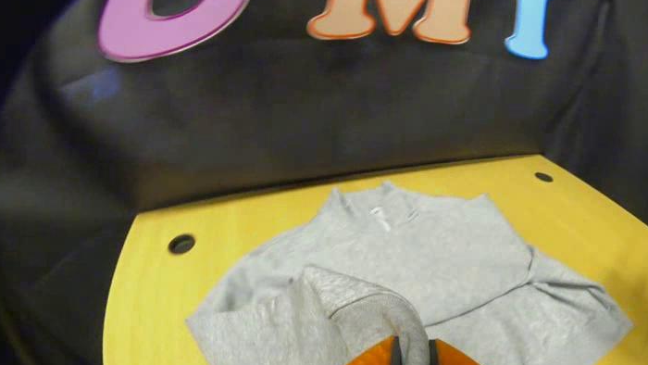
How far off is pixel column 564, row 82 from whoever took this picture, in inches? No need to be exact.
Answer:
22 in.
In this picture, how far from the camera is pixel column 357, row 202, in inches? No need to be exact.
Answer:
20 in.
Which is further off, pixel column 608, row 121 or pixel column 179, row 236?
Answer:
Pixel column 608, row 121.
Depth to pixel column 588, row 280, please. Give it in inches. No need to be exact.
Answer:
10 in.
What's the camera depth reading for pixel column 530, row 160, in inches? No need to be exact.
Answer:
27 in.
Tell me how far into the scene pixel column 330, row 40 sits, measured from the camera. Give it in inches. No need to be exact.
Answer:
17 in.
